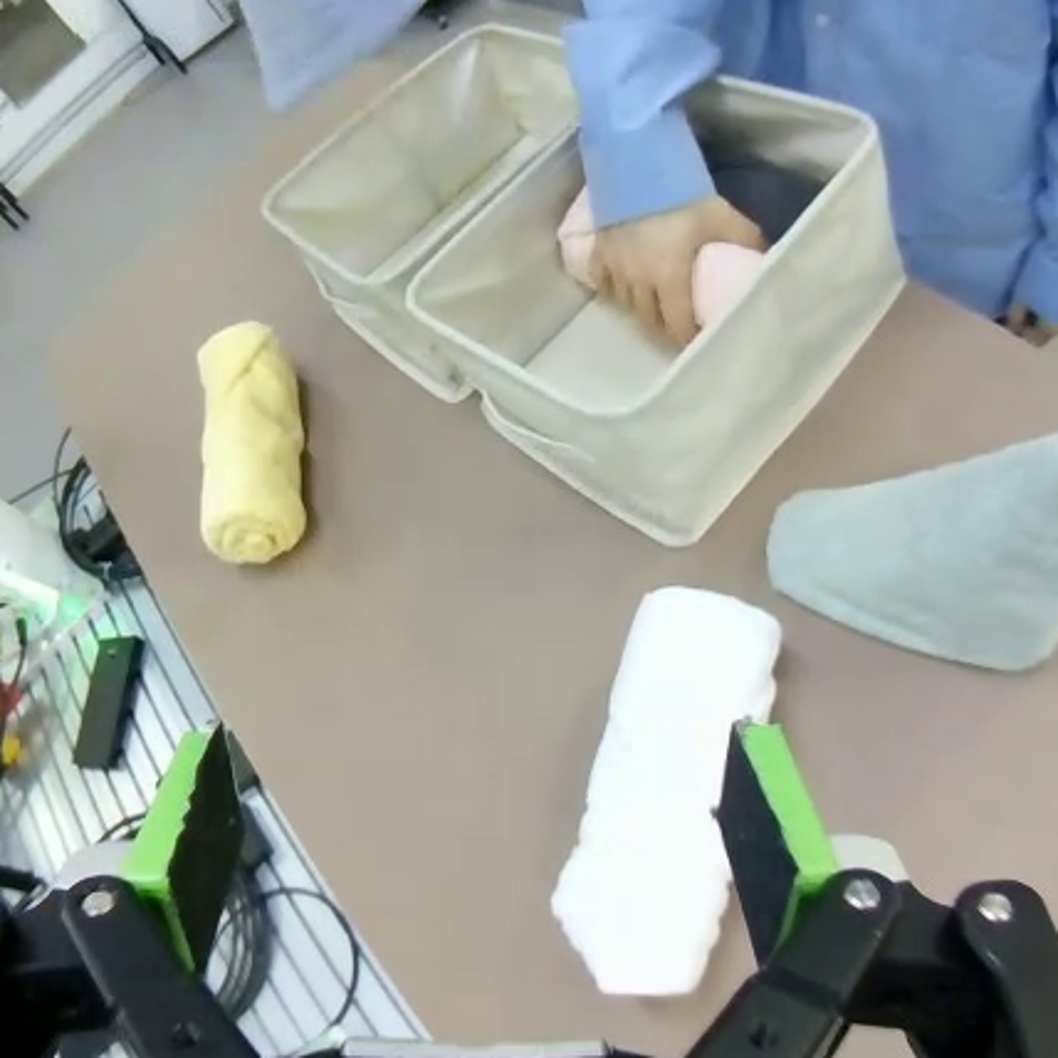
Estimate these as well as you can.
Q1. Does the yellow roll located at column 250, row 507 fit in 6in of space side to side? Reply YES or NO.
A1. YES.

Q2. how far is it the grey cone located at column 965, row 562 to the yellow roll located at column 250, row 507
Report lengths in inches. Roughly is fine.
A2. 19in.

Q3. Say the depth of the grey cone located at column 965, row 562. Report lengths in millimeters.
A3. 378mm.

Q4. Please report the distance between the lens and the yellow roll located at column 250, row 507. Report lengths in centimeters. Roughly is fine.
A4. 66cm.

